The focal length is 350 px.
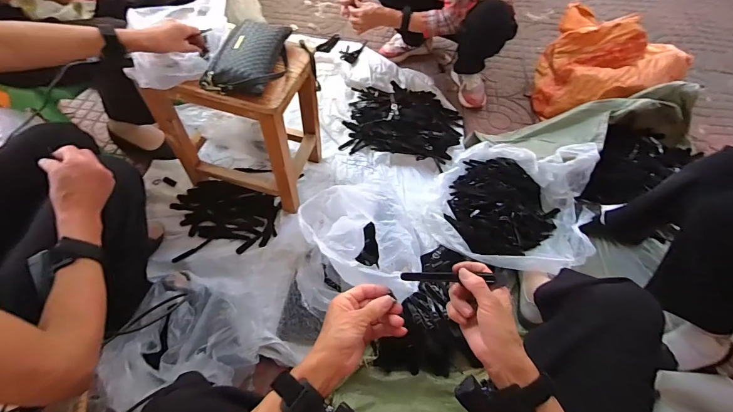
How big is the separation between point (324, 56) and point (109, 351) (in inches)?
42.91

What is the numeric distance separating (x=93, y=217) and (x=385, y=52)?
3.735 ft

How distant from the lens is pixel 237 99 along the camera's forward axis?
0.657 meters

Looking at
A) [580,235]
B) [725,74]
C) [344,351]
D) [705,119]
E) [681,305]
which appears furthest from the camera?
[725,74]

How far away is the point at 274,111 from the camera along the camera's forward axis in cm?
67.9

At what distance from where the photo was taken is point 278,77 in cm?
71.0

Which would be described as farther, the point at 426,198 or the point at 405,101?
the point at 405,101

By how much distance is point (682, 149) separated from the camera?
1024 mm

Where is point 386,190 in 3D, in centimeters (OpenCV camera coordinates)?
(4.8, -3.8, 85.1)

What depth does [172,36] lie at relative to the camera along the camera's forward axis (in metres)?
0.647

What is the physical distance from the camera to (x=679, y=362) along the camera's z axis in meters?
0.760

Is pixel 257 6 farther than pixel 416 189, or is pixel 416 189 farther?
pixel 257 6

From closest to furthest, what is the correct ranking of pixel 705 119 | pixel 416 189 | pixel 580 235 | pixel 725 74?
pixel 580 235
pixel 416 189
pixel 705 119
pixel 725 74

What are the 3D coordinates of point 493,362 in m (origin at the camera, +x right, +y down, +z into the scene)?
(0.142, 0.175, 0.394)

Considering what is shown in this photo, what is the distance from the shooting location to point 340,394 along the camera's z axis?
28.42 inches

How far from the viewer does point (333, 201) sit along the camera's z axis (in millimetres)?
824

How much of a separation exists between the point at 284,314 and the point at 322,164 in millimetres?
459

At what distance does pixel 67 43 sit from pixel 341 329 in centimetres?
60.1

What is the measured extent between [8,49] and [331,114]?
2.539ft

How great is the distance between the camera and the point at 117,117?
912mm

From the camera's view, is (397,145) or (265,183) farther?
(397,145)

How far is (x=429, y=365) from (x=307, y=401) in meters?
0.464

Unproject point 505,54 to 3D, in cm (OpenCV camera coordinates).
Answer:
(53.5, -58.1, 135.7)
